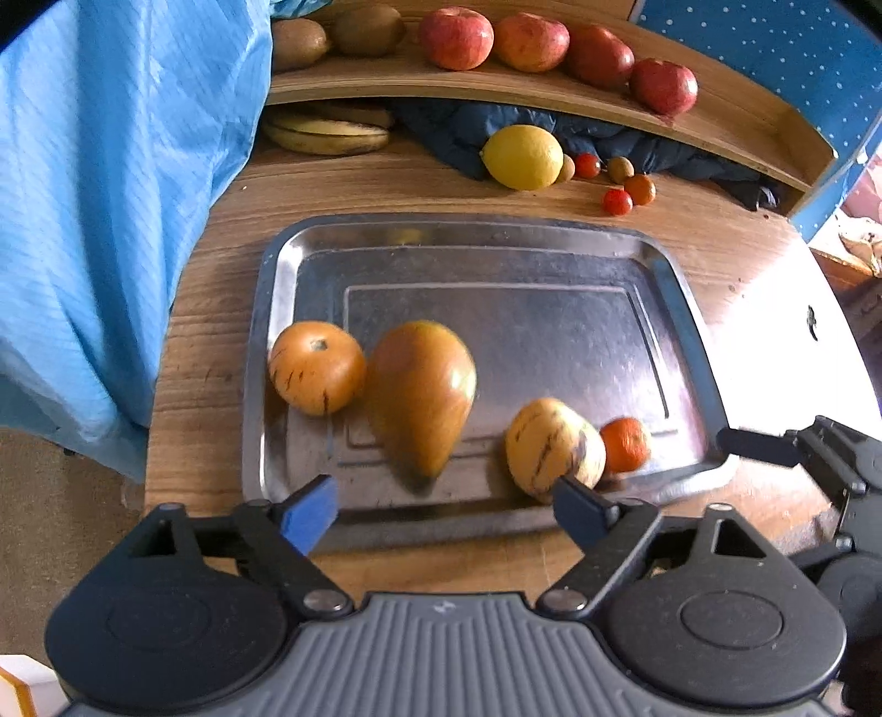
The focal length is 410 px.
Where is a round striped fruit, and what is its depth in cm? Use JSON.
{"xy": [315, 367], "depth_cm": 18.0}
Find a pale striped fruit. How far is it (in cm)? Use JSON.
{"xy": [550, 442], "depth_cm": 17.5}
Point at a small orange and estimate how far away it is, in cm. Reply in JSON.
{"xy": [624, 443], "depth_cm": 20.0}
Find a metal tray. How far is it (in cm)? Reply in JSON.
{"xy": [550, 247], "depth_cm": 27.9}
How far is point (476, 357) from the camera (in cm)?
23.7
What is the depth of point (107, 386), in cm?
20.7
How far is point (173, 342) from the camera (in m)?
0.22
